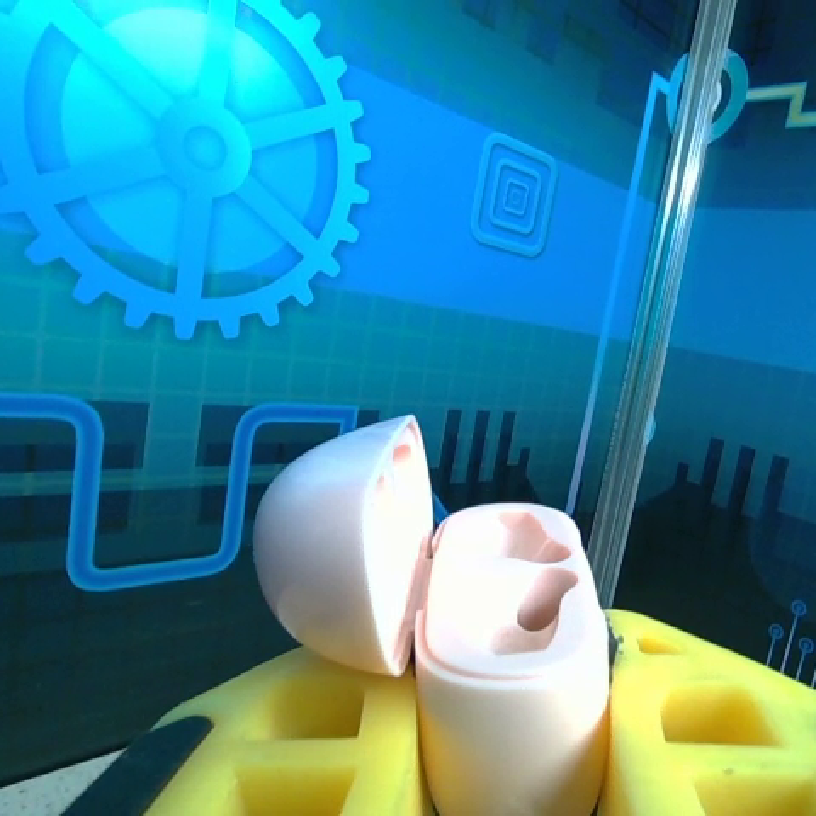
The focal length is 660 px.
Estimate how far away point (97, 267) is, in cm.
46.6
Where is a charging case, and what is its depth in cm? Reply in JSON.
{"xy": [368, 578], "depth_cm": 6.9}
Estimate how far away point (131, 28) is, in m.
0.450
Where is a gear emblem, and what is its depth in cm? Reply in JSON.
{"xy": [175, 136], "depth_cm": 48.4}
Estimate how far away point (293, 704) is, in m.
0.072
